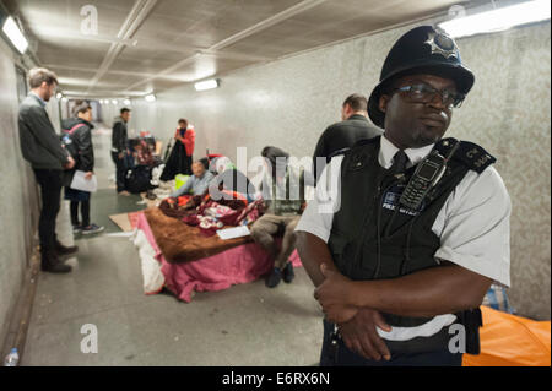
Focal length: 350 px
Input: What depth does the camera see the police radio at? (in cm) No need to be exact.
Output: 76
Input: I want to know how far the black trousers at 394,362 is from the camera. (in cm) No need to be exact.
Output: 88
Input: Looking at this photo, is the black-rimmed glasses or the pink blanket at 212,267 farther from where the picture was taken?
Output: pink blanket
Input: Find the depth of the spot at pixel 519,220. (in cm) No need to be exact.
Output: 166
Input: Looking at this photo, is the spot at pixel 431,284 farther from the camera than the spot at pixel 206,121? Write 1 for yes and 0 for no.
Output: 0
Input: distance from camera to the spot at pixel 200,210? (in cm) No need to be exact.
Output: 291
